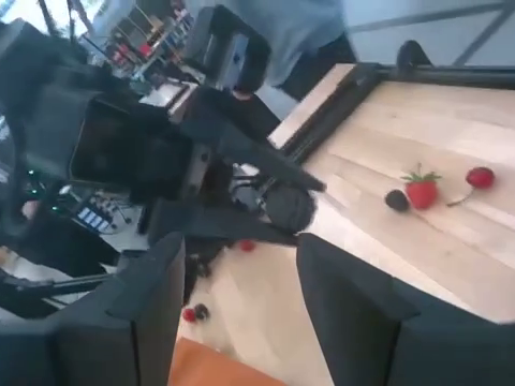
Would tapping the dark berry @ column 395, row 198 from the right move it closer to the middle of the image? Yes
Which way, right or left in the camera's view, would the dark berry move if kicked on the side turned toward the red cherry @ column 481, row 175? Left
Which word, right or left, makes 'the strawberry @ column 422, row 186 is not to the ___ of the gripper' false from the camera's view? Right
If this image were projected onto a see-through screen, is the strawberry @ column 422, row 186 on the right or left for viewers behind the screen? Left
